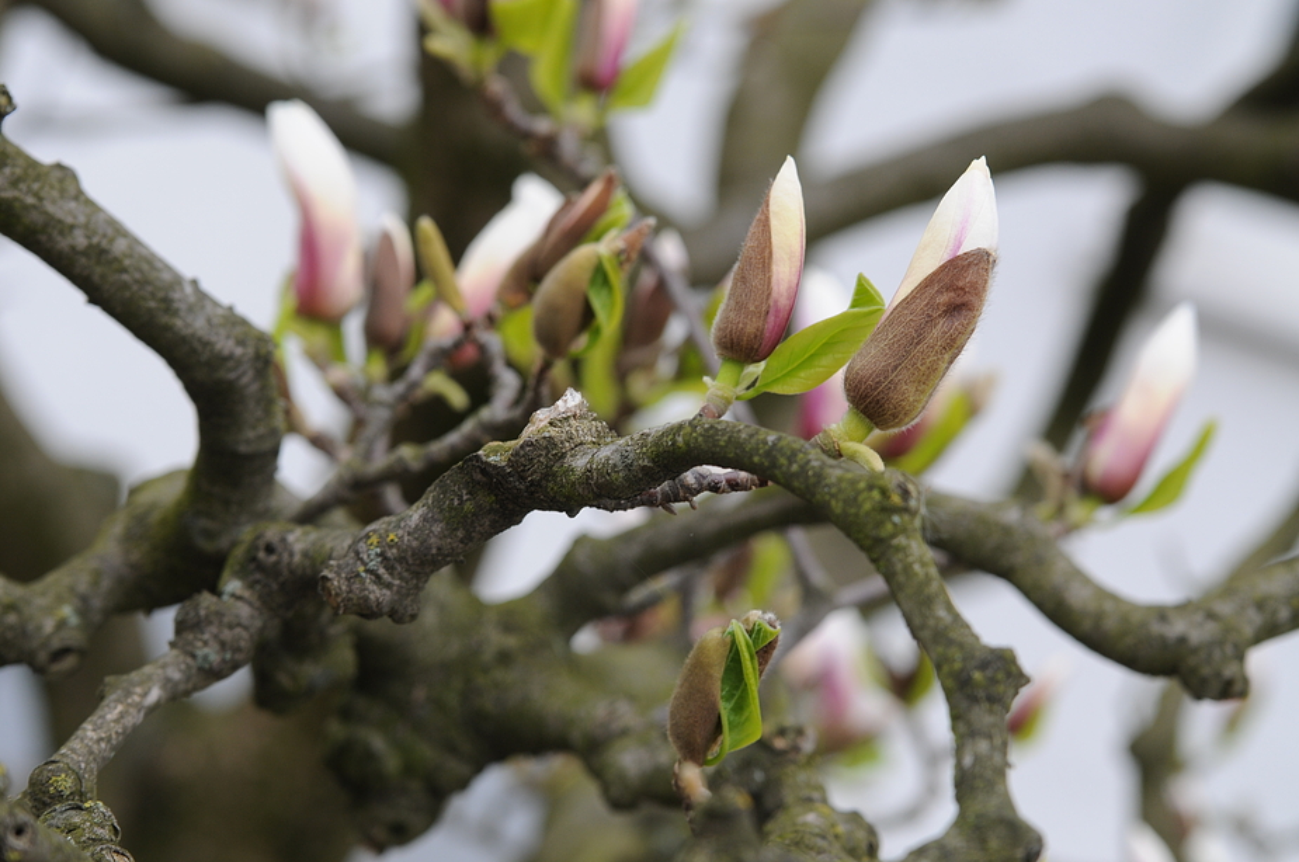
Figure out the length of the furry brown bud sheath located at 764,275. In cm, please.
4.6
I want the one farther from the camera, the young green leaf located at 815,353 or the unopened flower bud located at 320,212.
unopened flower bud
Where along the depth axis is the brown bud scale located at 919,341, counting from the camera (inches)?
12.0
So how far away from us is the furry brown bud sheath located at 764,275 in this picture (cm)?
32.3
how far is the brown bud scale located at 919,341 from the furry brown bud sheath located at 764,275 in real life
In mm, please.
39
